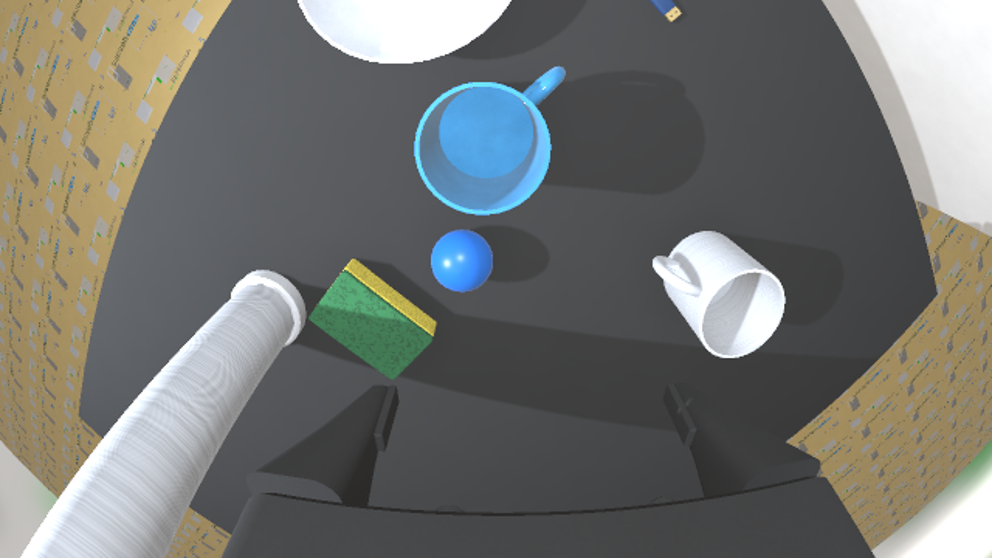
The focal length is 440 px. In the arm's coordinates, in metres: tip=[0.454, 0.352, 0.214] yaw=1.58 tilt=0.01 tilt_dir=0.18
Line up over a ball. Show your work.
Ball: pixel (462, 261)
Going straight down, the gripper lands at: (507, 168)
Gap right in the picture ≈ -0.039 m
Gap up in the picture ≈ -0.070 m
Picture right, in the arm's axes = (cos(yaw), sin(yaw)) = (cos(1.58), sin(1.58)) = (-0.009, 1.000)
Picture up, in the arm's axes = (-sin(yaw), cos(yaw)) = (-1.000, -0.009)
Move = gap right × picture right + gap up × picture up = -0.039 × (-0.009, 1.000) + (-0.070) × (-1.000, -0.009) = (0.070, -0.038) m
New position = tip + move = (0.454, 0.352) + (0.070, -0.038) = (0.524, 0.314) m
Distance to move = √(0.070² + (-0.038)²) = 0.080 m
Lined up already (within 0.02 m)? 0.080 ≥ 0.02, so no
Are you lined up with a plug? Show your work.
Plug: pixel (667, 8)
Going straight down, the gripper lands at: (507, 168)
Gap right in the picture ≈ 0.140 m
Gap up in the picture ≈ 0.157 m
Picture right, in the arm's axes = (cos(yaw), sin(yaw)) = (cos(1.58), sin(1.58)) = (-0.009, 1.000)
Picture up, in the arm's axes = (-sin(yaw), cos(yaw)) = (-1.000, -0.009)
Move = gap right × picture right + gap up × picture up = 0.140 × (-0.009, 1.000) + 0.157 × (-1.000, -0.009) = (-0.158, 0.139) m
New position = tip + move = (0.454, 0.352) + (-0.158, 0.139) = (0.296, 0.491) m
Distance to move = √((-0.158)² + 0.139²) = 0.210 m
Lined up (within 0.02 m)? 0.210 ≥ 0.02, so no
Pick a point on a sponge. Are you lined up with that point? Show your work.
Sponge: pixel (374, 320)
Going straight down, the gripper lands at: (507, 168)
Gap right in the picture ≈ -0.129 m
Gap up in the picture ≈ -0.140 m
Picture right, in the arm's axes = (cos(yaw), sin(yaw)) = (cos(1.58), sin(1.58)) = (-0.009, 1.000)
Picture up, in the arm's axes = (-sin(yaw), cos(yaw)) = (-1.000, -0.009)
Move = gap right × picture right + gap up × picture up = -0.129 × (-0.009, 1.000) + (-0.140) × (-1.000, -0.009) = (0.141, -0.128) m
New position = tip + move = (0.454, 0.352) + (0.141, -0.128) = (0.595, 0.224) m
Distance to move = √(0.141² + (-0.128)²) = 0.190 m
Lined up (within 0.02 m)? 0.190 ≥ 0.02, so no
